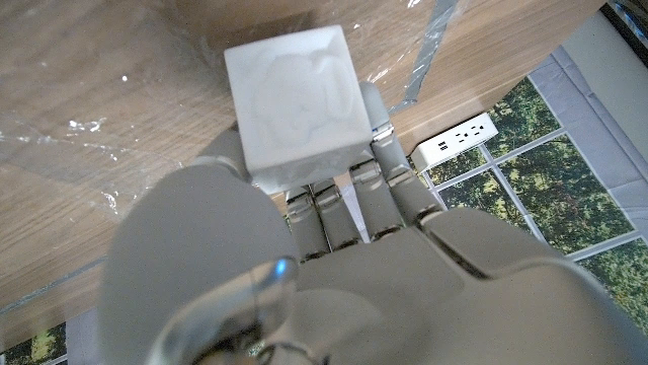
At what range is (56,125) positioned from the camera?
0.11 metres

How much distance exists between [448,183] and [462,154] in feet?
0.23

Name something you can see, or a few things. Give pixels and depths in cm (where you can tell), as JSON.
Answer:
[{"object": "box", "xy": [298, 100]}, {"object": "clear plastic wrap", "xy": [71, 112]}, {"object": "power strip", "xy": [460, 140], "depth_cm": 42.6}]

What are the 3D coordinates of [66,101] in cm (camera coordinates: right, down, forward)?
(-11.5, -3.6, 10.3)

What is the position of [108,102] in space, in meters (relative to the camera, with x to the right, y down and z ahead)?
(-0.104, -0.039, 0.111)

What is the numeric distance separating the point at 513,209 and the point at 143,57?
59.1 cm

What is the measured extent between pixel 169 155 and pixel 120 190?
0.182ft

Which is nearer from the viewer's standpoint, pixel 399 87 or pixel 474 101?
pixel 399 87

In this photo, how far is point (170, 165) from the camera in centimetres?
17.8

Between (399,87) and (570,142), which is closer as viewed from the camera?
(399,87)

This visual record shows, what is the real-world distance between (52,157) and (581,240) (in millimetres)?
700

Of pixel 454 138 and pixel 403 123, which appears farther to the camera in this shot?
pixel 454 138

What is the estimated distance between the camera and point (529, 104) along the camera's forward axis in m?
0.46

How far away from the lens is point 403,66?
18.8cm

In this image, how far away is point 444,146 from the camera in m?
0.43

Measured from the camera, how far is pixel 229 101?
5.65 inches

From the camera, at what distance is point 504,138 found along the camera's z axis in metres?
0.47

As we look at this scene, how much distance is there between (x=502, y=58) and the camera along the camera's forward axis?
0.831 ft
